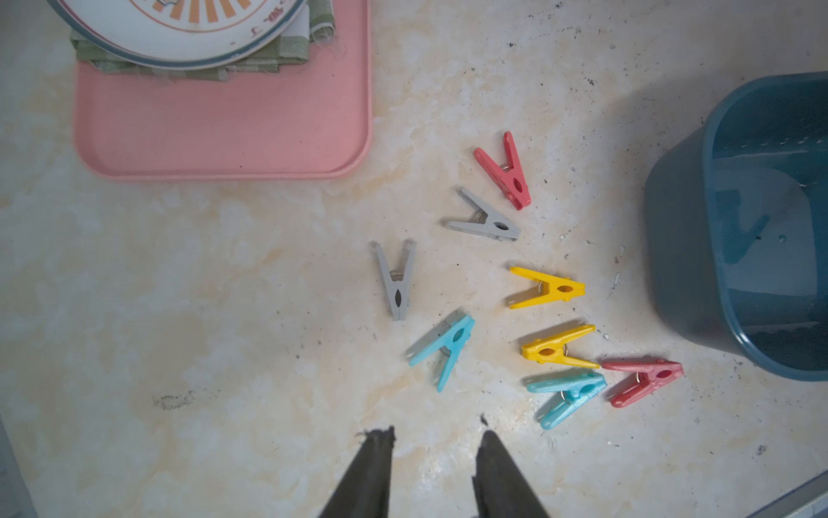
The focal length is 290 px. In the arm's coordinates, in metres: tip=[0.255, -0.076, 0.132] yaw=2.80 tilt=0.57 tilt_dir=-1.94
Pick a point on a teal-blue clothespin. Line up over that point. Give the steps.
Teal-blue clothespin: at (453, 340)
Spot straight below the gripper: (420, 362)
Offset right in the picture ≈ 0.023 m
Offset up in the picture ≈ 0.016 m
Picture right, in the arm's axes = (cos(yaw), sin(yaw)) = (cos(2.80), sin(2.80)) = (-0.942, 0.335)
Picture up, in the arm's axes = (-sin(yaw), cos(yaw)) = (-0.335, -0.942)
Move = offset right × picture right + offset up × picture up = 0.023 × (-0.942, 0.335) + 0.016 × (-0.335, -0.942) = (-0.027, -0.007) m
Goal = tip + move = (0.255, -0.076) + (-0.027, -0.007) = (0.228, -0.083) m
Length of the move = √((-0.027)² + (-0.007)²) = 0.028 m
Lined up already (within 0.02 m)? 0.028 ≥ 0.02, so no
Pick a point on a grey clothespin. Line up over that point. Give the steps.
Grey clothespin: at (493, 225)
Spot straight below the gripper: (420, 362)
Offset right in the picture ≈ 0.053 m
Offset up in the picture ≈ 0.093 m
Picture right, in the arm's axes = (cos(yaw), sin(yaw)) = (cos(2.80), sin(2.80)) = (-0.942, 0.335)
Picture up, in the arm's axes = (-sin(yaw), cos(yaw)) = (-0.335, -0.942)
Move = offset right × picture right + offset up × picture up = 0.053 × (-0.942, 0.335) + 0.093 × (-0.335, -0.942) = (-0.081, -0.070) m
Goal = tip + move = (0.255, -0.076) + (-0.081, -0.070) = (0.174, -0.146) m
Length of the move = √((-0.081)² + (-0.070)²) = 0.107 m
Lined up already (within 0.02 m)? 0.107 ≥ 0.02, so no
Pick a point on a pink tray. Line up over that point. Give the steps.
Pink tray: at (286, 124)
Spot straight below the gripper: (420, 362)
Offset right in the picture ≈ -0.104 m
Offset up in the picture ≈ 0.170 m
Picture right, in the arm's axes = (cos(yaw), sin(yaw)) = (cos(2.80), sin(2.80)) = (-0.942, 0.335)
Picture up, in the arm's axes = (-sin(yaw), cos(yaw)) = (-0.335, -0.942)
Move = offset right × picture right + offset up × picture up = -0.104 × (-0.942, 0.335) + 0.170 × (-0.335, -0.942) = (0.041, -0.195) m
Goal = tip + move = (0.255, -0.076) + (0.041, -0.195) = (0.296, -0.271) m
Length of the move = √(0.041² + (-0.195)²) = 0.199 m
Lined up already (within 0.02 m)? 0.199 ≥ 0.02, so no
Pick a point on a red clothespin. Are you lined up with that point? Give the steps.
Red clothespin: at (507, 175)
Spot straight below the gripper: (420, 362)
Offset right in the picture ≈ 0.064 m
Offset up in the picture ≈ 0.129 m
Picture right, in the arm's axes = (cos(yaw), sin(yaw)) = (cos(2.80), sin(2.80)) = (-0.942, 0.335)
Picture up, in the arm's axes = (-sin(yaw), cos(yaw)) = (-0.335, -0.942)
Move = offset right × picture right + offset up × picture up = 0.064 × (-0.942, 0.335) + 0.129 × (-0.335, -0.942) = (-0.104, -0.100) m
Goal = tip + move = (0.255, -0.076) + (-0.104, -0.100) = (0.151, -0.176) m
Length of the move = √((-0.104)² + (-0.100)²) = 0.144 m
Lined up (within 0.02 m)? 0.144 ≥ 0.02, so no
